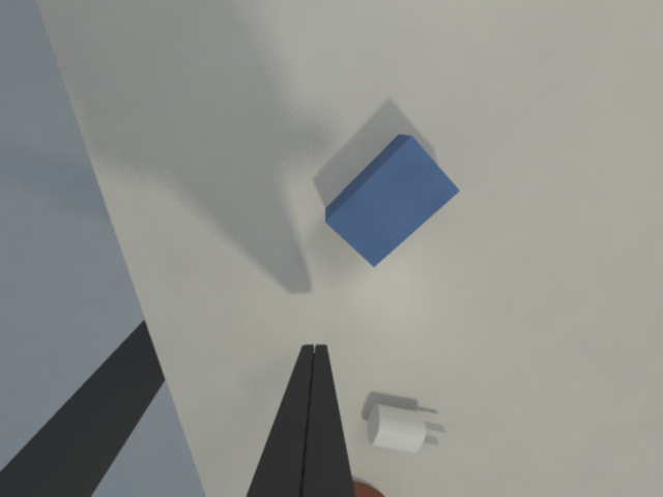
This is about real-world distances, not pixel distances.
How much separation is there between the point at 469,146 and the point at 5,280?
1617mm

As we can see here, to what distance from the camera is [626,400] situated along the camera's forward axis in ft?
0.740

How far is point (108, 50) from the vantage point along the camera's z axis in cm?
14.1

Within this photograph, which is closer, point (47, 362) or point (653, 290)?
point (653, 290)

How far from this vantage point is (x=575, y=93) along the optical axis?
0.150 metres

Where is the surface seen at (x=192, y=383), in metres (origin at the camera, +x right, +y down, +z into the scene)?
(-0.097, 0.094, 0.214)

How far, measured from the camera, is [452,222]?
17.4 centimetres

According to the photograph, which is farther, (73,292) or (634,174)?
(73,292)

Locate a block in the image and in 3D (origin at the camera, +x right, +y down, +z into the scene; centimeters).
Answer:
(390, 199), at (2.7, -2.3, 14.1)

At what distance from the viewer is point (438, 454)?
244 mm

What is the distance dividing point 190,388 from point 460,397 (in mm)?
192

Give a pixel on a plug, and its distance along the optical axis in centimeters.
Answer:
[400, 429], 20.6 centimeters

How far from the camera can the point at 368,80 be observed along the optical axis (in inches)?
5.79

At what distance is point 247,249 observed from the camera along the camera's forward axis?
0.178 meters

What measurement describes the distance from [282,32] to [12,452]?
2.279 m

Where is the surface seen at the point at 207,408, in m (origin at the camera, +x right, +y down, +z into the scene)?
(-0.089, 0.115, 0.223)

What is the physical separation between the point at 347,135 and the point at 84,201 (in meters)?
1.220

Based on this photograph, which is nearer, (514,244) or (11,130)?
(514,244)

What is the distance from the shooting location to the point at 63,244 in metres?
1.093
